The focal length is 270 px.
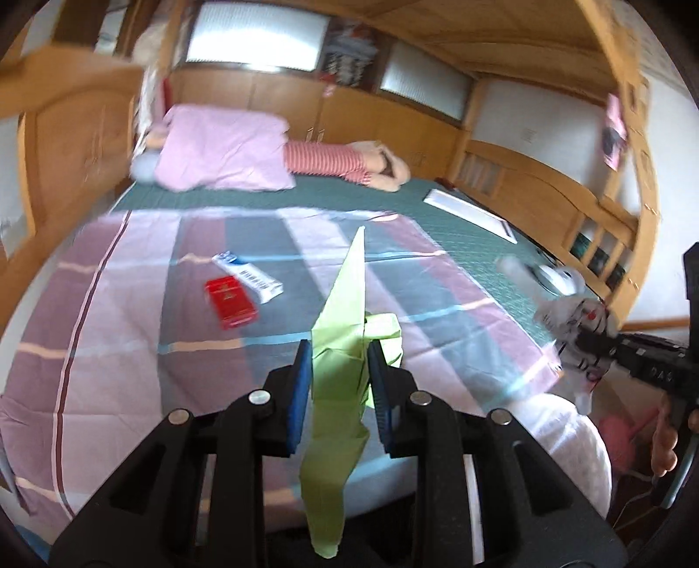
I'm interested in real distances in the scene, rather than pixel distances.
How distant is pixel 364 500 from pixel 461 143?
2062 mm

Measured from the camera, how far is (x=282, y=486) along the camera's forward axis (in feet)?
0.668

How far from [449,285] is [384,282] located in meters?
0.173

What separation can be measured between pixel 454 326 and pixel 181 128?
0.991 metres

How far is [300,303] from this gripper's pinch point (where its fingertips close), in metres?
0.309

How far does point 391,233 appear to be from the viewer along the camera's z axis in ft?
2.471

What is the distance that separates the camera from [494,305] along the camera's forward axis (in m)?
0.566

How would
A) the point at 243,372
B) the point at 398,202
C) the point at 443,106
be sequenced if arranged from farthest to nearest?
the point at 443,106 > the point at 398,202 > the point at 243,372

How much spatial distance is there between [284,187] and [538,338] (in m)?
0.891

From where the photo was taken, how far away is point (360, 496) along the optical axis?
0.711ft

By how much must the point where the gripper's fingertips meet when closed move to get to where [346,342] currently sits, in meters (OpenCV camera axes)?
(0.004, -0.007, -0.012)

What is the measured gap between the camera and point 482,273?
2.305 feet

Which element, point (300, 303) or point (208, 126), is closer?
point (300, 303)

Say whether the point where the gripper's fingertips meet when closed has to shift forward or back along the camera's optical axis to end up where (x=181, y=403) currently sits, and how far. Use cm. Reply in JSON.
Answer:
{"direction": "forward", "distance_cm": 11.1}

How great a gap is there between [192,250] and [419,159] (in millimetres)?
1638

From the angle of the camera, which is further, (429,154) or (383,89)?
(429,154)

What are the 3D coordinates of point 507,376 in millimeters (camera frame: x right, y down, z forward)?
(302, 171, 387)

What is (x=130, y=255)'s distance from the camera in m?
0.414

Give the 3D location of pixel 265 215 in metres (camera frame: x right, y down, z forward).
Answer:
(-0.192, -0.171, 0.673)

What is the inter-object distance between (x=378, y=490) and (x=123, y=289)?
18.59 inches

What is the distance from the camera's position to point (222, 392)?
0.271 m

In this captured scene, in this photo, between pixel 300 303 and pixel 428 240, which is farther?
pixel 428 240

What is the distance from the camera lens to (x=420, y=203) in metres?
1.141

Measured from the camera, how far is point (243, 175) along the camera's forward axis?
2.559ft

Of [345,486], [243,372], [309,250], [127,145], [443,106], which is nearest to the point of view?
[345,486]

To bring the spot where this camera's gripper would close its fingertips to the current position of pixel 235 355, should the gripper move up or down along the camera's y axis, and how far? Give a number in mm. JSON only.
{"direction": "down", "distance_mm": 61}

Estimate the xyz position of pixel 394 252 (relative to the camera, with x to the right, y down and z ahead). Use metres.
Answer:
(0.139, -0.071, 0.658)
